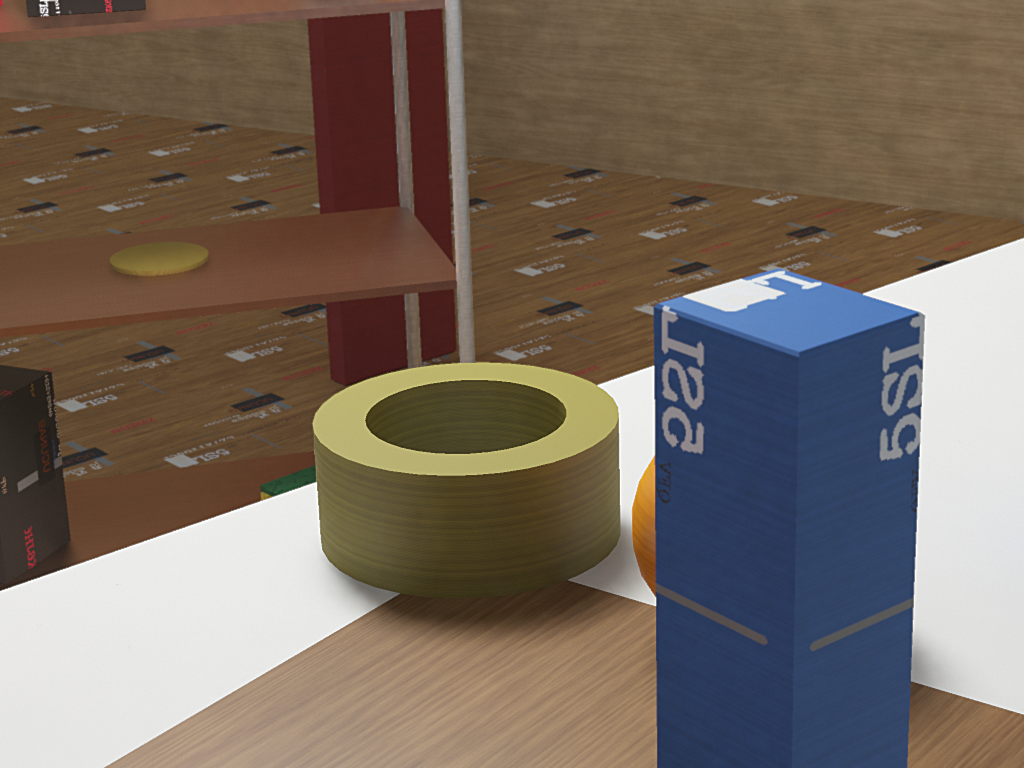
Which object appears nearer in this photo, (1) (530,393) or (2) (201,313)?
(1) (530,393)

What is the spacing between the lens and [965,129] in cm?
358.1

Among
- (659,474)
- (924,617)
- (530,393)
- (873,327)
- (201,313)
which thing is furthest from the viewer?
(201,313)

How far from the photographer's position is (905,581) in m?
0.494

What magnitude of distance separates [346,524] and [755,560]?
322 millimetres

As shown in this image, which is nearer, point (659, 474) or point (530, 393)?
point (659, 474)

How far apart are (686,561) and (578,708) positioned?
0.665 feet

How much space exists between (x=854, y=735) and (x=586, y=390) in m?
0.340

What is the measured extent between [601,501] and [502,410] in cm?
7.5

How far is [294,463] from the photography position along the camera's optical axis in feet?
6.719

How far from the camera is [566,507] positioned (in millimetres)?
767

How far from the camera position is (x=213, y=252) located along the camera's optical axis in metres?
1.892

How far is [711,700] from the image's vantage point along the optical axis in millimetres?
503

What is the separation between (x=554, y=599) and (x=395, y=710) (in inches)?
3.69

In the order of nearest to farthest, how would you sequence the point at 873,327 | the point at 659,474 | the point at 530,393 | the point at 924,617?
1. the point at 873,327
2. the point at 659,474
3. the point at 924,617
4. the point at 530,393

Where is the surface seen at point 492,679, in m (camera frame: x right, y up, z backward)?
(-0.006, -0.098, -0.709)

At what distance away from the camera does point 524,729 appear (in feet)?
2.222

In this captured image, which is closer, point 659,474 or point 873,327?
point 873,327

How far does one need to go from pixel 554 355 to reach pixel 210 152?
4.562 ft

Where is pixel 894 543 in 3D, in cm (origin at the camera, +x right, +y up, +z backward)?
(8.8, -3.6, -48.7)

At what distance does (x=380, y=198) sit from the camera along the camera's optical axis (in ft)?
9.484

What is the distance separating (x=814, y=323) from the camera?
0.468 meters

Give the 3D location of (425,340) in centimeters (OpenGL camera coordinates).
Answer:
(-12.2, 6.1, -300.8)
